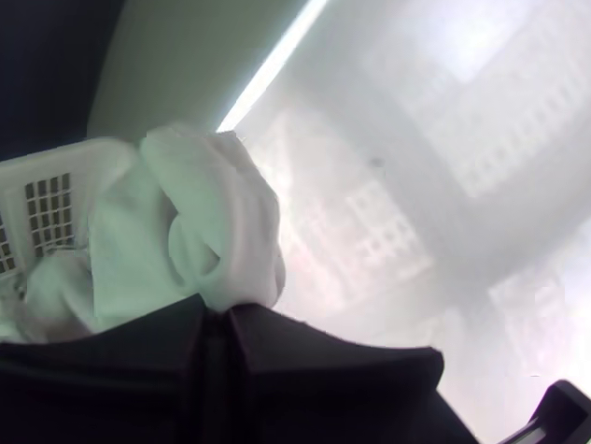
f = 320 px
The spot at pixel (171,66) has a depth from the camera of 719 mm.
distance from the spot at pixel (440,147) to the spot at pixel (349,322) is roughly 397 mm
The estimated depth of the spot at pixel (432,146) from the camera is 473 mm.
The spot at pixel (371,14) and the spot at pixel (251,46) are 259 mm apart.
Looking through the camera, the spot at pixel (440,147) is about 466 mm away.
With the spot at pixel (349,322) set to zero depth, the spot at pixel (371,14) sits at -226 mm.
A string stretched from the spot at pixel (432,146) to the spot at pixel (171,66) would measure 649 mm.
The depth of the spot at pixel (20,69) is 653 mm.
